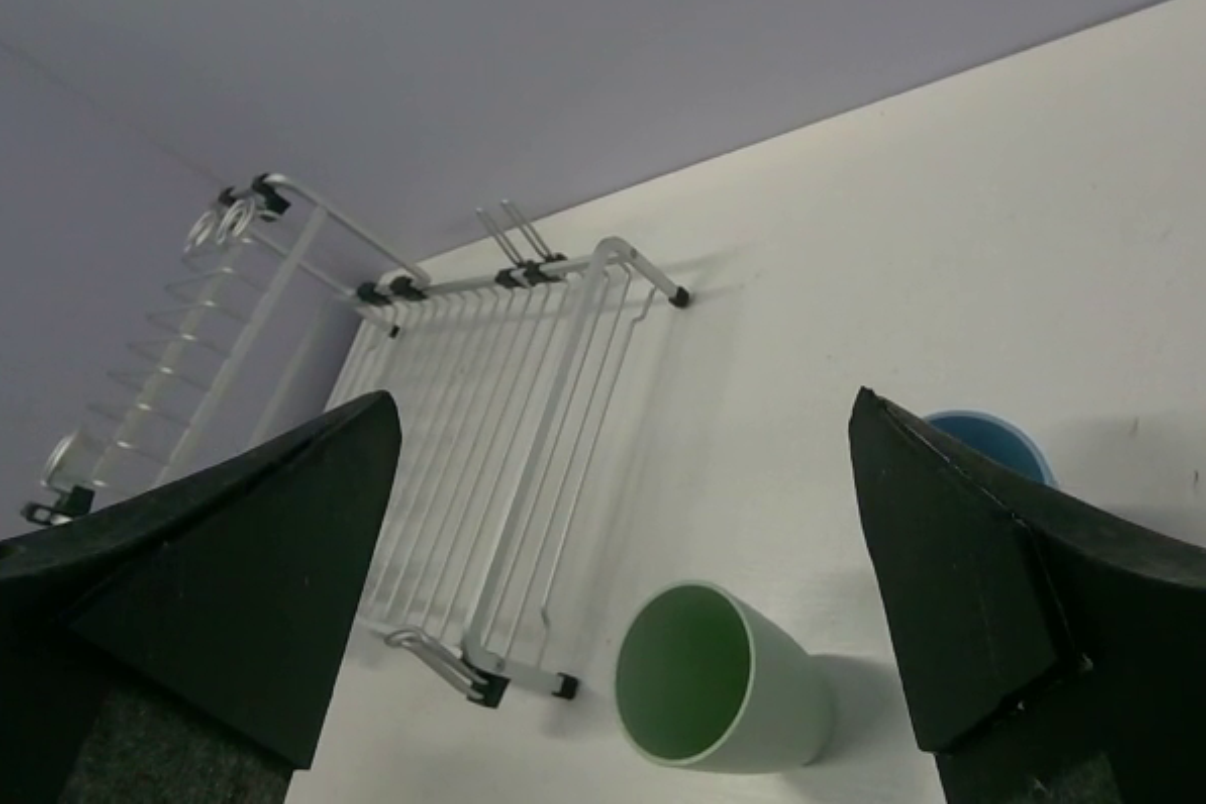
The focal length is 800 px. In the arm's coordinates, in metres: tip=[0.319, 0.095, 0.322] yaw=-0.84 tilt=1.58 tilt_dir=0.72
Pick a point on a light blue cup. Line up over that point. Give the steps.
Light blue cup: at (976, 425)
Where the gripper would land: (1074, 735)
Gap right in the picture ≈ 0.019 m, after correcting for the viewing angle (in raw pixels, the point is left of the landing spot)
Gap up in the picture ≈ 0.100 m
Picture right, in the arm's axes = (cos(yaw), sin(yaw)) = (cos(-0.84), sin(-0.84)) = (0.667, -0.745)
Picture up, in the arm's axes = (-sin(yaw), cos(yaw)) = (0.745, 0.667)
Move = gap right · picture right + gap up · picture up = 0.019 · (0.667, -0.745) + 0.100 · (0.745, 0.667) = (0.087, 0.053) m
New position = tip + move = (0.319, 0.095) + (0.087, 0.053) = (0.406, 0.148) m
Length of the move = √(0.087² + 0.053²) = 0.102 m
Lined up already (within 0.02 m)? 0.102 ≥ 0.02, so no
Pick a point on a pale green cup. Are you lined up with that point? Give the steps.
Pale green cup: at (720, 693)
Where the gripper would land: (1074, 735)
Gap right in the picture ≈ -0.158 m
Gap up in the picture ≈ 0.035 m
Picture right, in the arm's axes = (cos(yaw), sin(yaw)) = (cos(-0.84), sin(-0.84)) = (0.667, -0.745)
Picture up, in the arm's axes = (-sin(yaw), cos(yaw)) = (0.745, 0.667)
Move = gap right · picture right + gap up · picture up = -0.158 · (0.667, -0.745) + 0.035 · (0.745, 0.667) = (-0.079, 0.141) m
New position = tip + move = (0.319, 0.095) + (-0.079, 0.141) = (0.240, 0.236) m
Length of the move = √((-0.079)² + 0.141²) = 0.162 m
Lined up (within 0.02 m)? 0.162 ≥ 0.02, so no
